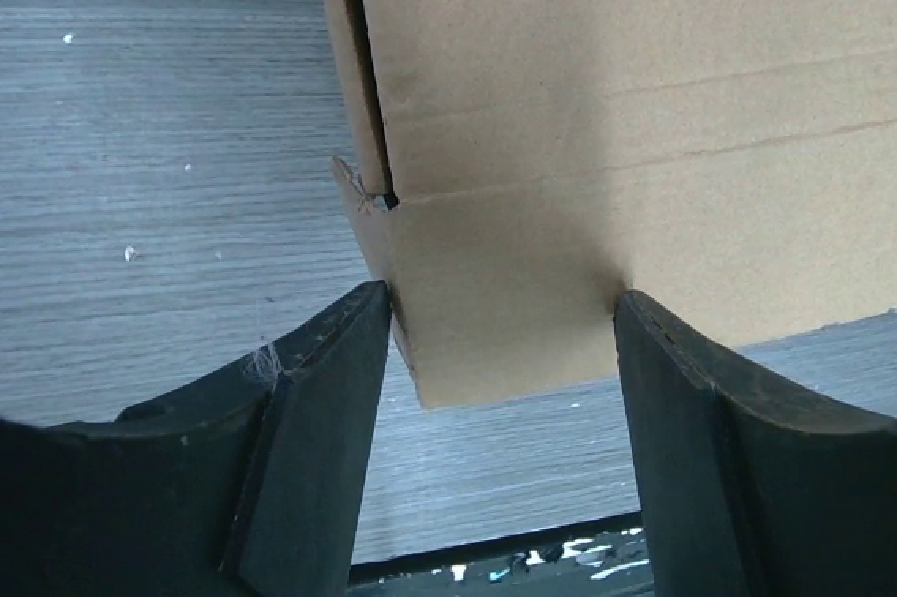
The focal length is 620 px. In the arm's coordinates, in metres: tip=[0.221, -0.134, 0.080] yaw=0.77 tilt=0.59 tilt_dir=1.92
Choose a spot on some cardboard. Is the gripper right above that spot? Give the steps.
Cardboard: pixel (697, 71)
Where the gripper would land: (496, 291)
Error right in the image ≈ 0.042 m
Error up in the image ≈ 0.052 m
Image right, in the arm's axes = (cos(yaw), sin(yaw)) = (cos(0.77), sin(0.77)) = (0.718, 0.696)
Image up, in the arm's axes = (-sin(yaw), cos(yaw)) = (-0.696, 0.718)
Move = error right * image right + error up * image up = 0.042 * (0.718, 0.696) + 0.052 * (-0.696, 0.718) = (-0.006, 0.067) m
Target = tip + move = (0.221, -0.134) + (-0.006, 0.067) = (0.215, -0.067) m
Distance to move = sqrt((-0.006)^2 + 0.067^2) = 0.067 m
Lined up (within 0.02 m)? 0.067 >= 0.02, so no
